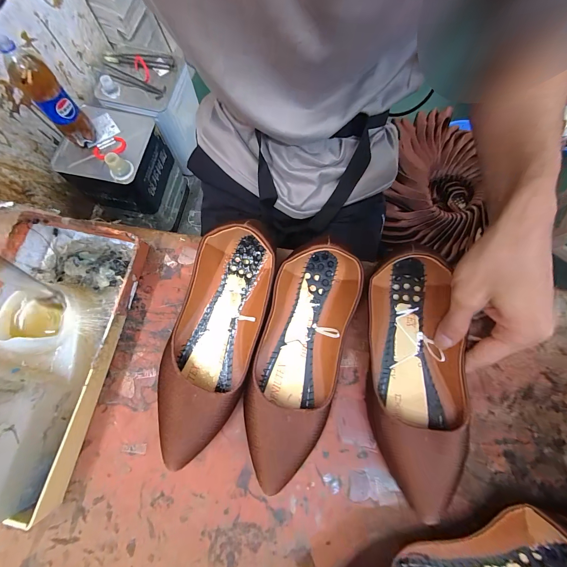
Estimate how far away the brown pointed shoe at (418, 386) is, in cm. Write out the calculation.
Edge pixels: (412, 250), (430, 525)
Actual span across the view ≈ 26.8 cm
Span in pixels = √((430 − 412)² + (525 − 250)²) = 276 px
Focal length ≈ 270 px
Depth = focal length × actual span ÷ span in pixels = 270 × 26.8 ÷ 276 = 26.2 cm
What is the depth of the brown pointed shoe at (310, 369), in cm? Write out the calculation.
Edge pixels: (333, 244), (264, 494)
Actual span across the view ≈ 25.8 cm
Span in pixels = √((333 − 264)² + (494 − 244)²) = 259 px
Depth = focal length × actual span ÷ span in pixels = 270 × 25.8 ÷ 259 = 26.9 cm
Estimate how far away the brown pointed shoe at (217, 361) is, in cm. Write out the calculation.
Edge pixels: (248, 222), (172, 471)
Actual span across the view ≈ 26.3 cm
Span in pixels = √((248 − 172)² + (471 − 222)²) = 260 px
Depth = focal length × actual span ÷ span in pixels = 270 × 26.3 ÷ 260 = 27.3 cm
